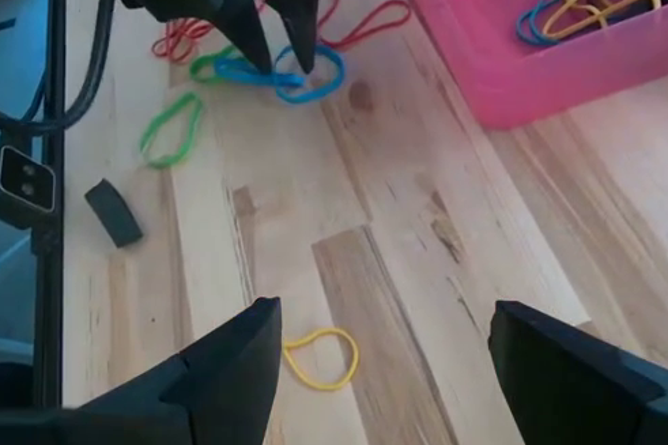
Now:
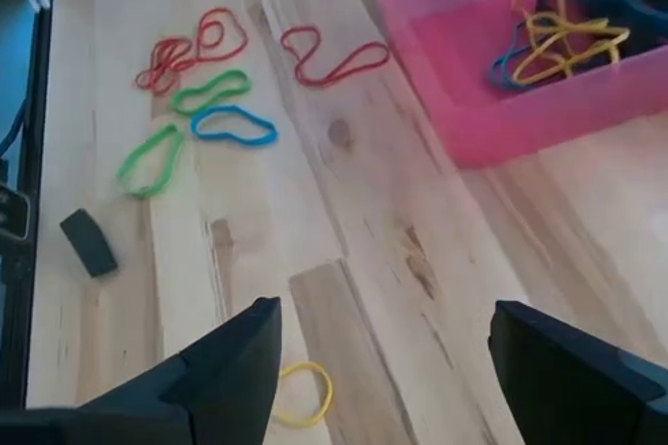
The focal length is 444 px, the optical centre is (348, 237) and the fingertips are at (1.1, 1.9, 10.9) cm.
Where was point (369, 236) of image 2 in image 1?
[393, 200]
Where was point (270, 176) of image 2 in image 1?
[290, 142]
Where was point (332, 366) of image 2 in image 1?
[357, 332]
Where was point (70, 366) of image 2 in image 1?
[101, 335]
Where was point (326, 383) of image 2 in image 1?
[352, 348]
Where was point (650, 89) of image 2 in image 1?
out of view
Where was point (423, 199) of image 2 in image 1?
[448, 161]
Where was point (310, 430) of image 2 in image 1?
[337, 393]
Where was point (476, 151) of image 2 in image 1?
[503, 110]
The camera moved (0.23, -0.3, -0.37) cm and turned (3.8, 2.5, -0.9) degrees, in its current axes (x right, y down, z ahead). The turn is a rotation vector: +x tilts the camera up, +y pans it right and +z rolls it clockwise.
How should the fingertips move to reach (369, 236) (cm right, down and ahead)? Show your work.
Same point in image 1: (393, 200)
Lens distortion: small
With the camera's turn undone = (393, 200) rotated by (-3.8, -2.5, 0.9) degrees = (374, 230)
Parallax in y = 230 − 236 = -6 px, too small to triangulate
Estimated depth ≈ 29.1 cm
Right of the camera = (x − centre x) × depth ÷ focal length = (369 − 348) × 29.1 ÷ 444 = 1.4 cm
Down from the camera = (y − centre y) × depth ÷ focal length = (236 − 237) × 29.1 ÷ 444 = -0.1 cm
From the fingertips = (right, down, depth) − fingertips = (1.4, -0.1, 29.1) − (1.1, 1.9, 10.9) = (0.3, -2.0, 18.2) cm
Is that point where the fingertips would close? no
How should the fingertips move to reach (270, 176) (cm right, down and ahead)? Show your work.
Same point in image 1: (290, 142)
Lens distortion: small
With the camera's turn undone = (290, 142) rotated by (-3.8, -2.5, 0.9) degrees = (272, 171)
Parallax in y = 171 − 176 = -5 px, too small to triangulate
Estimated depth ≈ 33.0 cm
Right of the camera = (x − centre x) × depth ÷ focal length = (270 − 348) × 33.0 ÷ 444 = -5.8 cm
Down from the camera = (y − centre y) × depth ÷ focal length = (176 − 237) × 33.0 ÷ 444 = -4.5 cm
From the fingertips = (right, down, depth) − fingertips = (-5.8, -4.5, 33.0) − (1.1, 1.9, 10.9) = (-6.9, -6.4, 22.1) cm
Is that point where the fingertips would close? no
